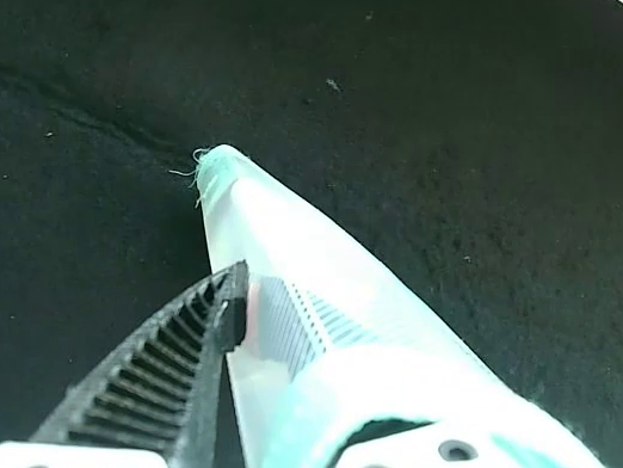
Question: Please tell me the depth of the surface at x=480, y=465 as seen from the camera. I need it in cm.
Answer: 7.5 cm

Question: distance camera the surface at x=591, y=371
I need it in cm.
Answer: 28.5 cm

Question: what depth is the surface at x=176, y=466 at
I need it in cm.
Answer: 8.0 cm

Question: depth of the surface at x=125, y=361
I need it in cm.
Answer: 9.9 cm

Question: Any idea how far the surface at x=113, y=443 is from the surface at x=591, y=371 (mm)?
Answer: 271 mm

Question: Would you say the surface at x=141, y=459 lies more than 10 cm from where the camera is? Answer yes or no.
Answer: no

